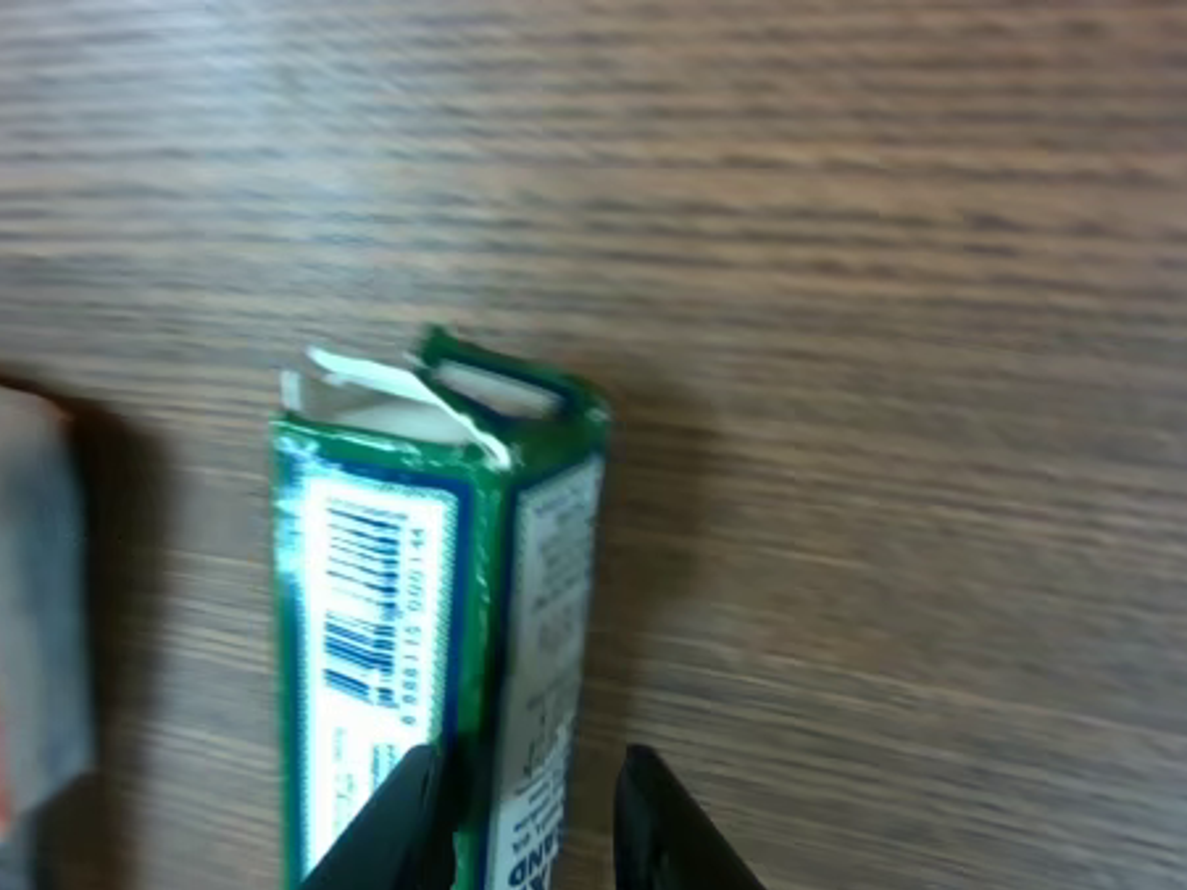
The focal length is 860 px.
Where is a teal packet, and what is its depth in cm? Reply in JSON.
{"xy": [440, 456], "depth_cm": 8.8}
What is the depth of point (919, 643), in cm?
10.6
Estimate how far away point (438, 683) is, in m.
0.094
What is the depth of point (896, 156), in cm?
9.4
